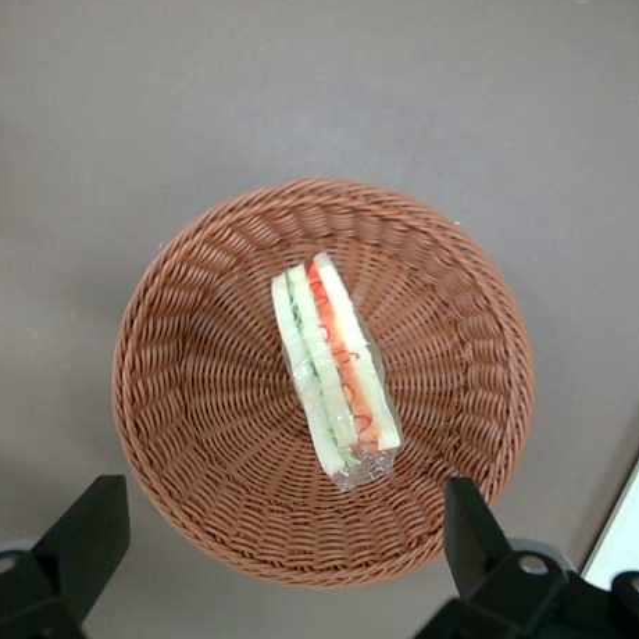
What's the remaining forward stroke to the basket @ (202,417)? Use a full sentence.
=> Moving straight along its axis, the tool tip reaches the level of the basket after 9.8 in.
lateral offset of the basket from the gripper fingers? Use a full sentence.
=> The lateral shift required before the jaws line up with the basket is 3.4 in to the left.
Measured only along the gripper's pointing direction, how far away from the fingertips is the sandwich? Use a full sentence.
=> Ignoring sideways offset, the sandwich is ahead of the fingertips along the gripper's pointing direction by 6.2 in.
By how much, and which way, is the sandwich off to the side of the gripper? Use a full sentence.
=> The arm's lateral step to align the jaws with the sandwich is 0.6 in to the right.
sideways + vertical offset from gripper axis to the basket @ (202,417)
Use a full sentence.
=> In the tool frame, pointing the fingers straight at the basket @ (202,417) calls for a shift of 3.4 in to the left and 2.8 in down.
